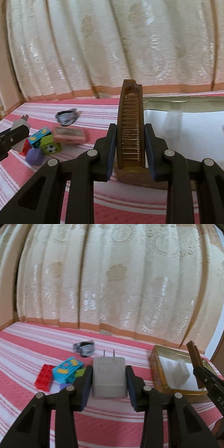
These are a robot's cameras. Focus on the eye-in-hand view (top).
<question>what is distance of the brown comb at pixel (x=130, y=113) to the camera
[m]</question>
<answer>about 0.124 meters</answer>
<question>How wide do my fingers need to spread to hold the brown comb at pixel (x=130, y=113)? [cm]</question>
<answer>about 2.4 centimeters</answer>
